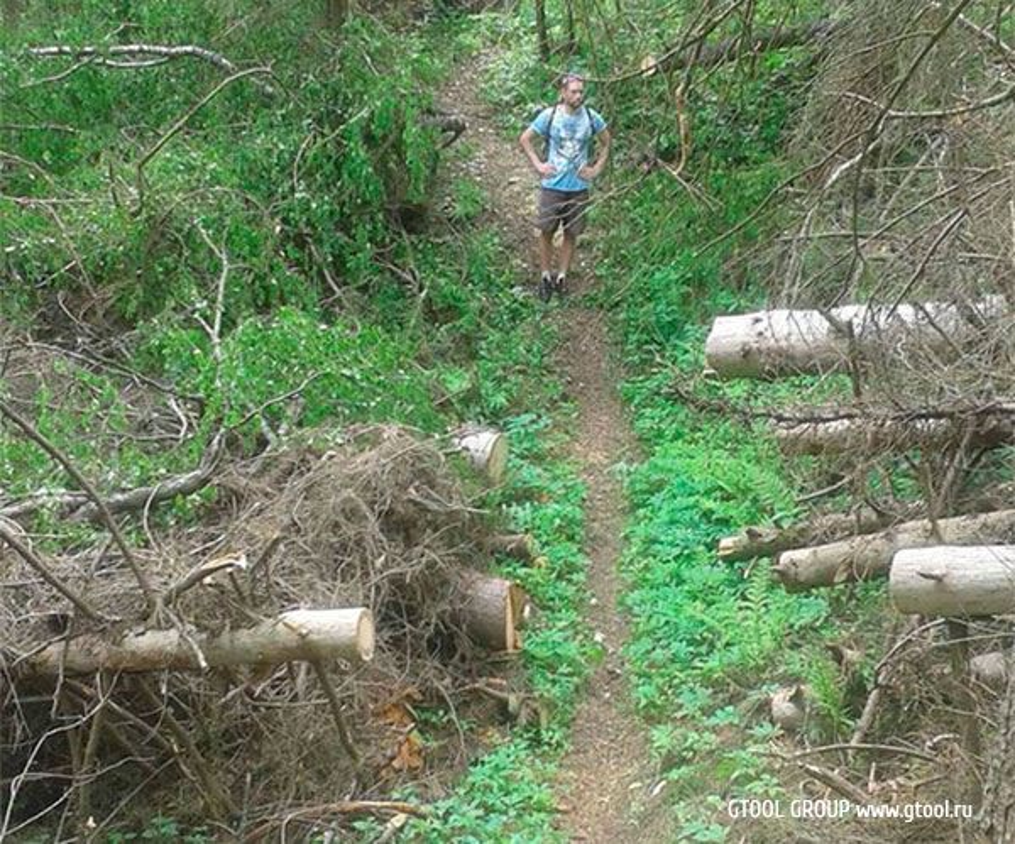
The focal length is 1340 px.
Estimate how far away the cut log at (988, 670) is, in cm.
539.8
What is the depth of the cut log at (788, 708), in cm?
623.8
